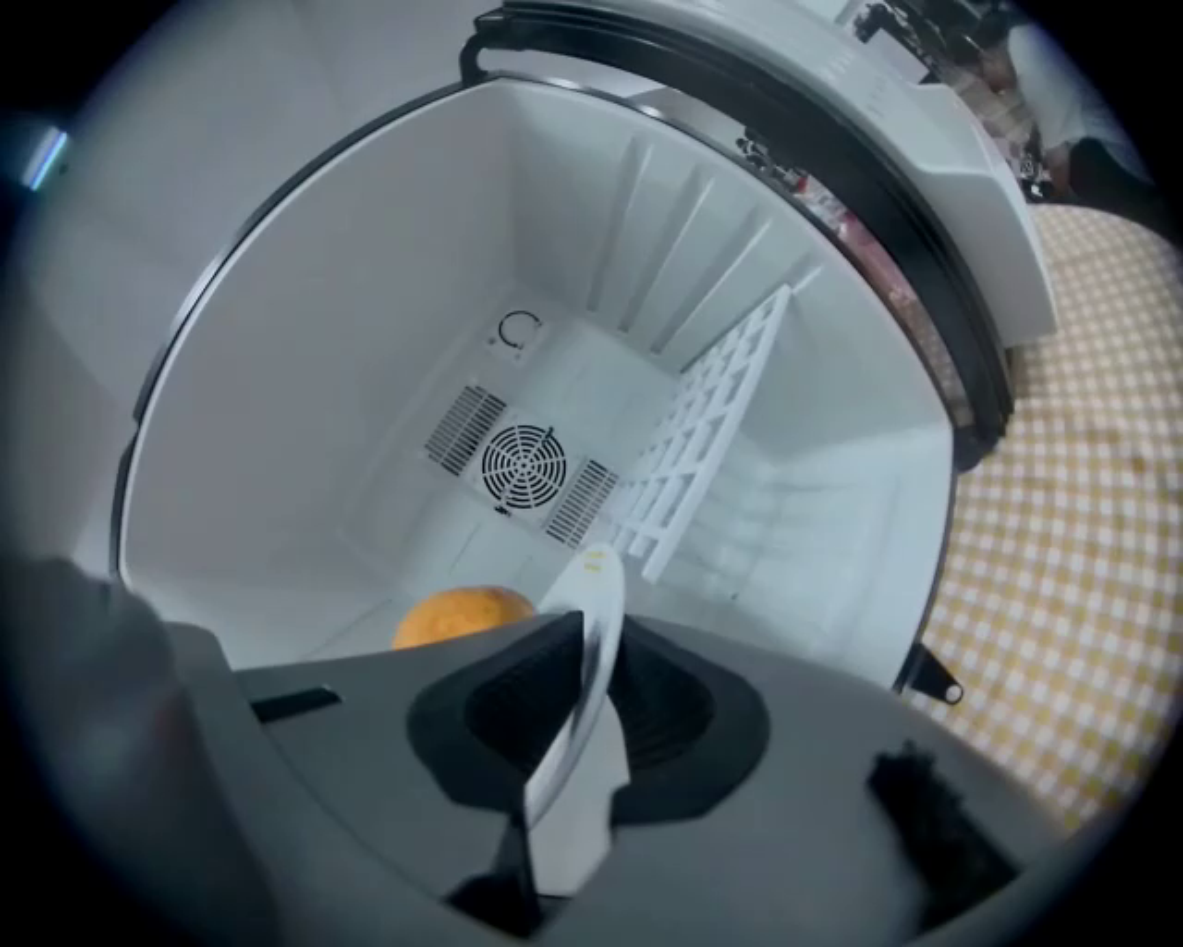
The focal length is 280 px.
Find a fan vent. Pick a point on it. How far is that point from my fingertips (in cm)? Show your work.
Where the fingertips would meet: pixel (578, 606), depth ≈ 10.7 cm
Fan vent: pixel (522, 463), depth ≈ 26.1 cm
Ahead = object depth − fingertip depth = 26.1 − 10.7 = 15.4 cm
Right of the fingertips ≈ -6.3 cm
Down from the fingertips ≈ -6.4 cm
Straight-line distance = √(ahead² + right² + down²) = √(15.4² + (-6.3)² + (-6.4)²) = 17.8 cm
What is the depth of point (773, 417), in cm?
25.1
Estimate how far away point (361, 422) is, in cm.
18.4
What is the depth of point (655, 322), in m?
0.234
